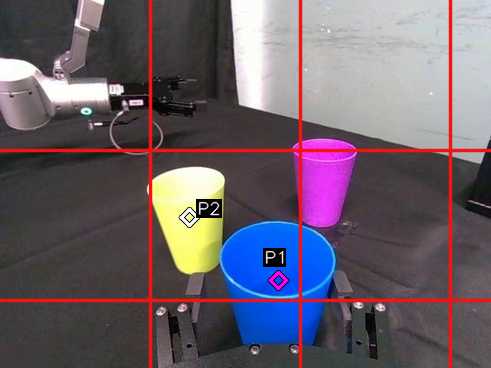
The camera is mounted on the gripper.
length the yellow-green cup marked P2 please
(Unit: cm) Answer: 9.5 cm, roughly.
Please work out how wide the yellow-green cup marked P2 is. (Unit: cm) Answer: That'd be about 5.3 cm.
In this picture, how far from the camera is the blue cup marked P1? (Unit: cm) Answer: Looks like 21.5 cm.
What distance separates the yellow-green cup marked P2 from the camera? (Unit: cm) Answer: Roughly 22.8 cm from the viewpoint.
